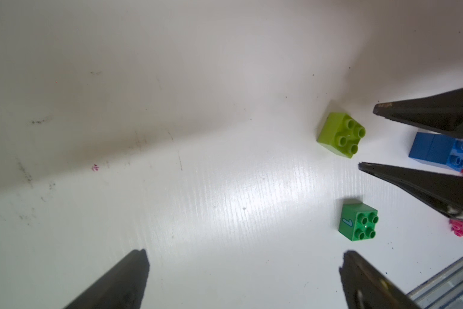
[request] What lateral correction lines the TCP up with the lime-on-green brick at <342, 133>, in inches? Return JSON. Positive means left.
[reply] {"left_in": -3.6}
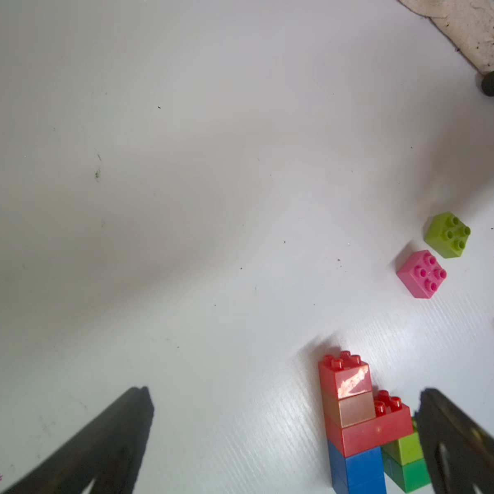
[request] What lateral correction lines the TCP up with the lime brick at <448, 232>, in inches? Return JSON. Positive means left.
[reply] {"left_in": -6.3}
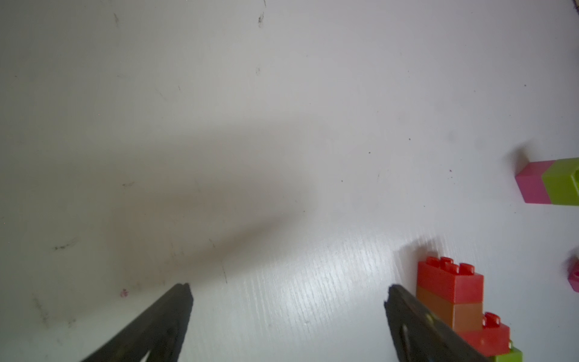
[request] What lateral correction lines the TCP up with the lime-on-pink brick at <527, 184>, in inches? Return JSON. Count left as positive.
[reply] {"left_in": -9.8}
